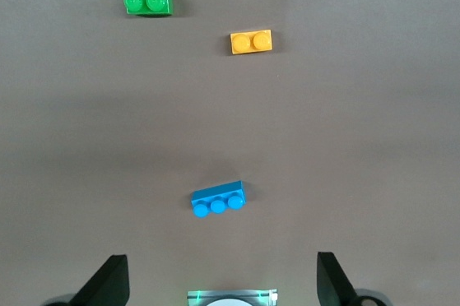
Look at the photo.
To place the green brick @ (140, 2) at the yellow block @ (257, 40), the robot would have to move it horizontally to the right in the image.
the on-screen vertical direction for getting the green brick @ (140, 2) to the blue brick @ (219, 198) is down
In image terms, the vertical direction the yellow block @ (257, 40) must move to reach the blue brick @ (219, 198) is down.
In this photo, the way the blue brick @ (219, 198) must go, left or right, to reach the green brick @ (140, 2) is left.
